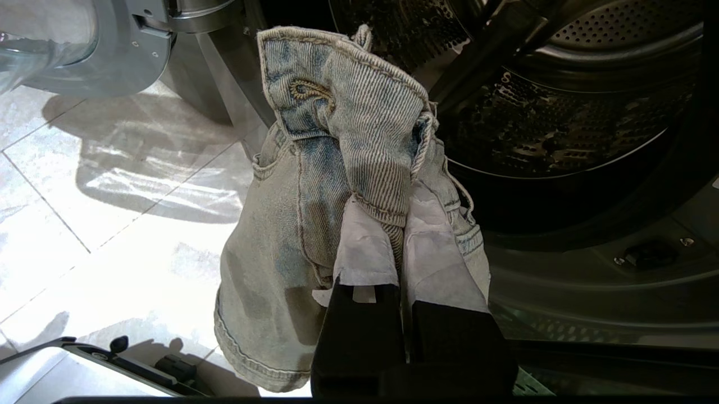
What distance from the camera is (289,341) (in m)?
0.267

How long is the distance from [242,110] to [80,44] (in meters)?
0.217

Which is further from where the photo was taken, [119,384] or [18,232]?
[18,232]

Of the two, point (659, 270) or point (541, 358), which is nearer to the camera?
point (659, 270)

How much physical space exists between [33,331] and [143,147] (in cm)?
43.7

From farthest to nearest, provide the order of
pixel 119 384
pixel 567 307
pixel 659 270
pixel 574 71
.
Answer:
pixel 574 71 > pixel 119 384 > pixel 567 307 > pixel 659 270

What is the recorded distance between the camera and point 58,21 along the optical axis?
374 mm

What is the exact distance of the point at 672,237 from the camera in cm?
25.9

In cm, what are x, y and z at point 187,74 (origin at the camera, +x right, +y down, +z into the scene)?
(-39.4, -28.7, 81.4)

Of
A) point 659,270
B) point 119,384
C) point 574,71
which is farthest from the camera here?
point 574,71

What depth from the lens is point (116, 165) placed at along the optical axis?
0.839 m

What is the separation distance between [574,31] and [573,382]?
61.5 cm

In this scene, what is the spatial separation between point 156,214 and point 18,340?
0.341 metres

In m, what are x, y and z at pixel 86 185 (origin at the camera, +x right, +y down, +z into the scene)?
(-0.626, -0.038, 0.816)

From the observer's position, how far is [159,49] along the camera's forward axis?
16.73 inches

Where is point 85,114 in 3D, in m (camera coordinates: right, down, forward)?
(-0.669, -0.213, 0.870)

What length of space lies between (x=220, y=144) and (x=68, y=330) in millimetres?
495

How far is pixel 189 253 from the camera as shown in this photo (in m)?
0.794

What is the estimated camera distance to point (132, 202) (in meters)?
0.816

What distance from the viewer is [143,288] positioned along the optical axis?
0.761 metres

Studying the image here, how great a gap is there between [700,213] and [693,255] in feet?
0.126

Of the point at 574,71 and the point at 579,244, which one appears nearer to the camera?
the point at 579,244

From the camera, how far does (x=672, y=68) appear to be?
0.580m
